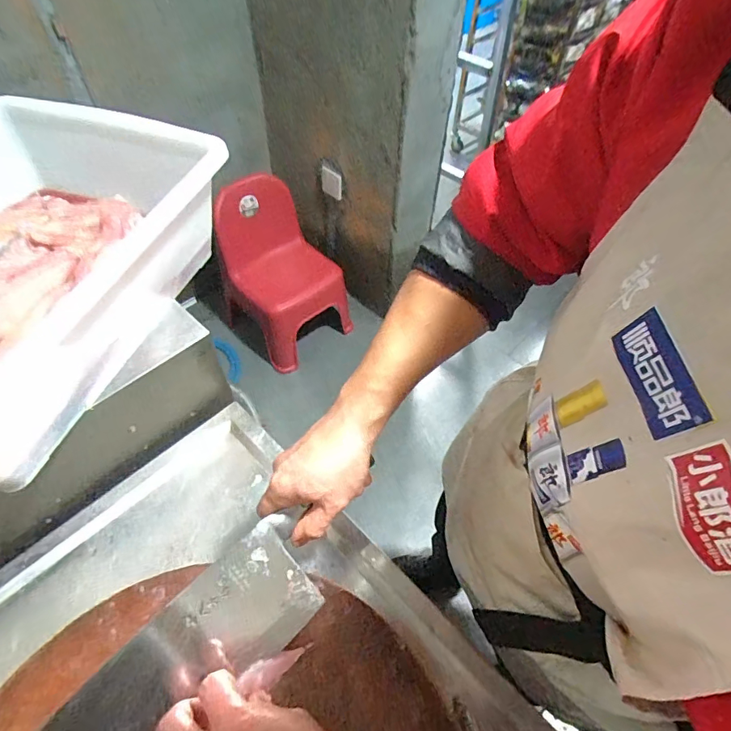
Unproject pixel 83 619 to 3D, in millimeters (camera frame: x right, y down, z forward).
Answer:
(-250, 225, 403)

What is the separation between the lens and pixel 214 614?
0.37m

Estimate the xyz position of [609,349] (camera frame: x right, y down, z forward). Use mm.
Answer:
(128, -8, 242)

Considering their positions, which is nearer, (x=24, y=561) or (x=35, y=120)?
(x=24, y=561)

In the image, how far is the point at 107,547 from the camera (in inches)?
20.14

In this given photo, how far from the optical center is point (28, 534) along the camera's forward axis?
1.696 feet

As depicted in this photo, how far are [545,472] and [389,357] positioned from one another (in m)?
0.15

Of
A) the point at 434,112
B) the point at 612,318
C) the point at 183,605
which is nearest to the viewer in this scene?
the point at 612,318

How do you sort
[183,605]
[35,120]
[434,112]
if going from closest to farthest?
[183,605] → [35,120] → [434,112]

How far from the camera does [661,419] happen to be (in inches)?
8.42

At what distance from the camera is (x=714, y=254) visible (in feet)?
0.62

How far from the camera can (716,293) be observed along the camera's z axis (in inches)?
7.33

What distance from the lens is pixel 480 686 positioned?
1.473ft

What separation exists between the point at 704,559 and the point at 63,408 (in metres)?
0.50

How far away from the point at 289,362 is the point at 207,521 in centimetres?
120.9

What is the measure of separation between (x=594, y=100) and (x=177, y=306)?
0.48 metres

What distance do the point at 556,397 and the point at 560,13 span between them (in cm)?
226.8

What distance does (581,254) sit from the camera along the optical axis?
13.11 inches

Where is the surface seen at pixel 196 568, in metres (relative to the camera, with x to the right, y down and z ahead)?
(-0.160, 0.192, 0.430)

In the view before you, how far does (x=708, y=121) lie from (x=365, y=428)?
28.7 centimetres

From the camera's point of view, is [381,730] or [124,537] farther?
[124,537]

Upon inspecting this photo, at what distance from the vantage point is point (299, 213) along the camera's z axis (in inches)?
63.42

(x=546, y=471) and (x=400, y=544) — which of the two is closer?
(x=546, y=471)
